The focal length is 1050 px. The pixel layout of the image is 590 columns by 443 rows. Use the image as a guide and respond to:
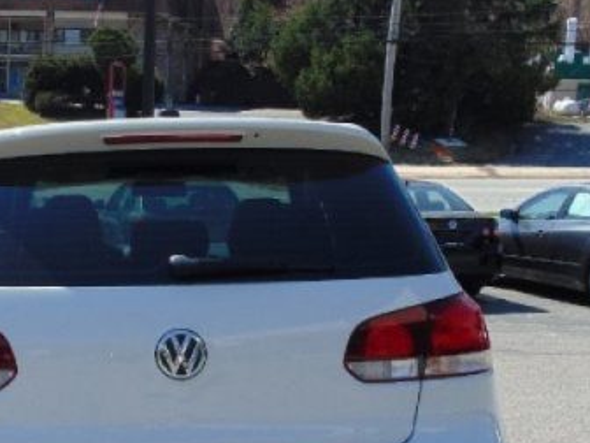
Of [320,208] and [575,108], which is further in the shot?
[575,108]

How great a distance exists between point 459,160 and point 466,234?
133 ft

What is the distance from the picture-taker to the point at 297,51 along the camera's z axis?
5746cm

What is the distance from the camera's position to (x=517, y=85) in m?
55.9

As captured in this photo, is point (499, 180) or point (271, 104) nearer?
point (499, 180)

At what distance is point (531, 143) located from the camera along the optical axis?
5801 centimetres

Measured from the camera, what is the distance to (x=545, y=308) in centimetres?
1313

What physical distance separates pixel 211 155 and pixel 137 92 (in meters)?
50.1

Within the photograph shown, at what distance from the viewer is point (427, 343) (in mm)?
3264

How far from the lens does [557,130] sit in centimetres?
6105

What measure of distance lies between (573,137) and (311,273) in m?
57.5

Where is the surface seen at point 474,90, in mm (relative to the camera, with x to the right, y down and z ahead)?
(9083, -6645, 56221)

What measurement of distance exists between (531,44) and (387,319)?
2166 inches

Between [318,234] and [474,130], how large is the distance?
54984 mm

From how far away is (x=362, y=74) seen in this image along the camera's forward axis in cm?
5387

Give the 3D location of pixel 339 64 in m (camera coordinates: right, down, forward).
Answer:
(2.14, -7.80, 53.84)

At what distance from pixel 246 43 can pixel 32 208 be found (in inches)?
2824

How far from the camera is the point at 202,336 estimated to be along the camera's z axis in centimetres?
306

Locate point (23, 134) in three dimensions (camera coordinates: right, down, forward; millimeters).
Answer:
(-881, -285, 3366)

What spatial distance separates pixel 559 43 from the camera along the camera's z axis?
58.2m

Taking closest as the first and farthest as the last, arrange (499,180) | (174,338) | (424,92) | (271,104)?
(174,338)
(499,180)
(424,92)
(271,104)

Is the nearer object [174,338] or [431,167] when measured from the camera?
[174,338]

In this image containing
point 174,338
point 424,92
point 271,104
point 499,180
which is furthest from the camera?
point 271,104
